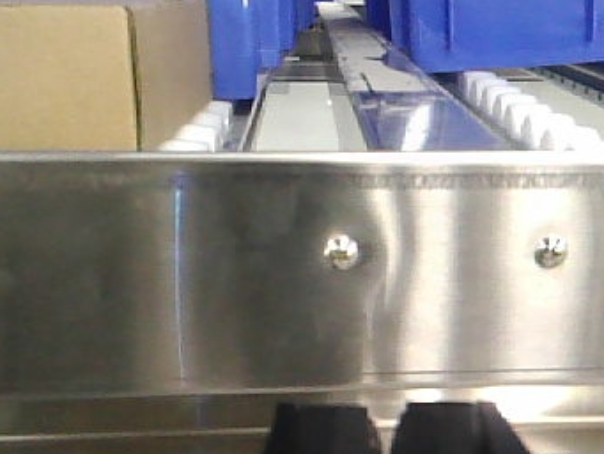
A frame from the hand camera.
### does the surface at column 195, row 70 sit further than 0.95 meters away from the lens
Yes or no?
No

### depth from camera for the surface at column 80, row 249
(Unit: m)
0.223 meters

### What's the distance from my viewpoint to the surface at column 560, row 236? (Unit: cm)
22.7 centimeters

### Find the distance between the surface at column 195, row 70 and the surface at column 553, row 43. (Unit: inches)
11.4 inches

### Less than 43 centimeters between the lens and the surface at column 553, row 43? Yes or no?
No

